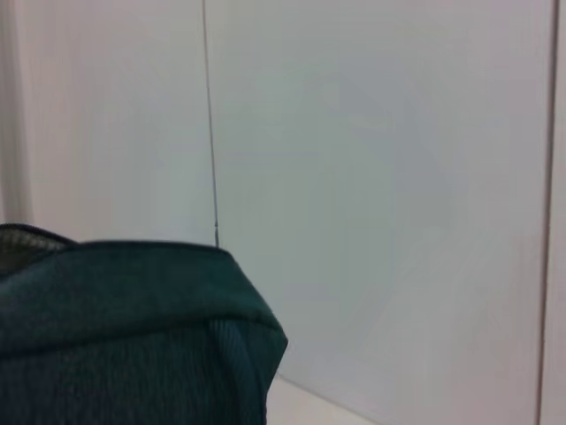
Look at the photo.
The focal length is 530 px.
1. How much distance separates the camera from the spot at pixel <336, 345>? No need to be exact.
489 millimeters
2. distance from camera to the spot at pixel <389, 289>? No need to be exact.
433 millimeters
3. how far apart the spot at pixel <380, 143> and the spot at pixel <389, 289>
No need to be exact.
117 millimeters
4. Depth reading at the spot at pixel <233, 216>? No need to be exact.
562 millimeters
5. Find the distance between the spot at pixel <101, 34> and the camera. No need to be exact.
748 millimeters
6. Camera-to-spot at pixel <515, 381> range? No need to be exact.
373 millimeters
